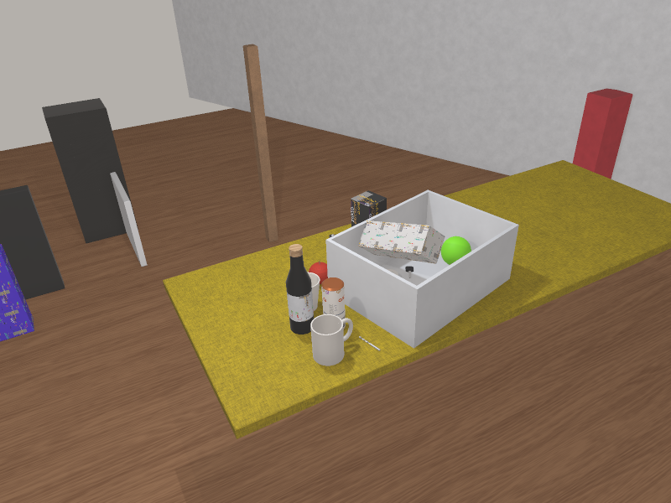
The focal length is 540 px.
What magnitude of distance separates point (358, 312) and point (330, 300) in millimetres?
143

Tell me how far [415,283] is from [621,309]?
165.5 cm

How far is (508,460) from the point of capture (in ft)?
6.288

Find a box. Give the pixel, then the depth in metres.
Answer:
(402, 241), 1.313 metres

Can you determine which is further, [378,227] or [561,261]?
[561,261]

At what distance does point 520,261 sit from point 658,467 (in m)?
0.998

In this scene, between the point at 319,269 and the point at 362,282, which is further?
the point at 319,269

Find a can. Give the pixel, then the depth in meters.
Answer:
(334, 298), 1.244 meters

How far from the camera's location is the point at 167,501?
1826mm

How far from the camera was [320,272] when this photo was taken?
144.3 centimetres

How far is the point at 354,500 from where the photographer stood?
1805 millimetres

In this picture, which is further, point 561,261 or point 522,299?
point 561,261

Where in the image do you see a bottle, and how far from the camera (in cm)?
(299, 292), 123.8 cm

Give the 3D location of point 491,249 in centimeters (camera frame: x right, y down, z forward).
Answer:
(38.6, -0.5, 132.7)

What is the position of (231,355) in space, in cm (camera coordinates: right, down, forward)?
(-24.4, 24.4, 124.9)

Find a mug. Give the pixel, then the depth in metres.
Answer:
[331,343], 1.176 metres

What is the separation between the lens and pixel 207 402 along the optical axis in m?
2.196

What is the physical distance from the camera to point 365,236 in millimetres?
1407

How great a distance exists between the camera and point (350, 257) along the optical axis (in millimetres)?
1302

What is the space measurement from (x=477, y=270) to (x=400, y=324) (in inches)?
9.58

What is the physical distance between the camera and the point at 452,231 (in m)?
1.551
